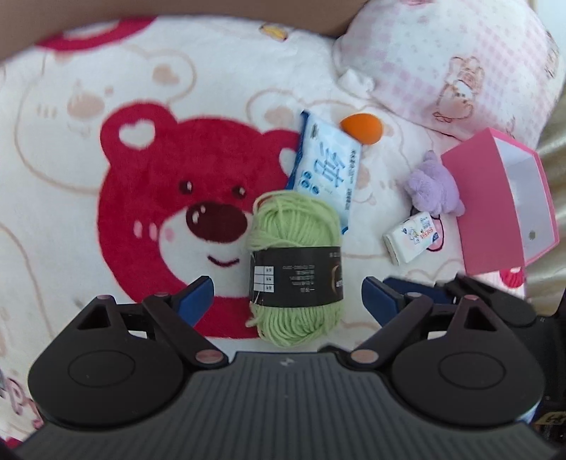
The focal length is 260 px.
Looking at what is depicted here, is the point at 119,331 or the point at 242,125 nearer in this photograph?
the point at 119,331

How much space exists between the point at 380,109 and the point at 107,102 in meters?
0.35

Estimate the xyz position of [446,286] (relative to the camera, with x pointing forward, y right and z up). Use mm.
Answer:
(171, 124, -52)

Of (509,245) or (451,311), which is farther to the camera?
(509,245)

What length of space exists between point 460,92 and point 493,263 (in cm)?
26.9

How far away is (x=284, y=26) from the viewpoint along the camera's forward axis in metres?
0.32

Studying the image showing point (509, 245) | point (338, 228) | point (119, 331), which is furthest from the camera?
point (509, 245)

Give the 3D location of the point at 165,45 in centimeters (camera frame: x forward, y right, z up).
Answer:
(24.6, -14.6, 20.9)

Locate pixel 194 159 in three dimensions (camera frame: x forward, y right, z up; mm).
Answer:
(236, -86, 56)

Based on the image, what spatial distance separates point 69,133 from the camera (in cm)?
19.2

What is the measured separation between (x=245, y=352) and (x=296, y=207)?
0.14 m

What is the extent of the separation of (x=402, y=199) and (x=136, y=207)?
0.30m

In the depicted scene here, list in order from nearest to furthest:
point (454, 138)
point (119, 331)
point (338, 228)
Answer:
point (119, 331), point (338, 228), point (454, 138)

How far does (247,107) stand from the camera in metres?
0.27

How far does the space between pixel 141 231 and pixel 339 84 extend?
0.30 m

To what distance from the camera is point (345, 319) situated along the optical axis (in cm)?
24.8

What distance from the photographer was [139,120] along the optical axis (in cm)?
22.4

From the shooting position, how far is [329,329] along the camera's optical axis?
18.8 centimetres

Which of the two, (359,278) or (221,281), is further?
(359,278)

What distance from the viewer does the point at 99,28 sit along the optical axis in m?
0.21

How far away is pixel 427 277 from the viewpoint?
30.3cm

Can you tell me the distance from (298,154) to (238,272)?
0.13m

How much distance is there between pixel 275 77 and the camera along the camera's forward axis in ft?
0.95
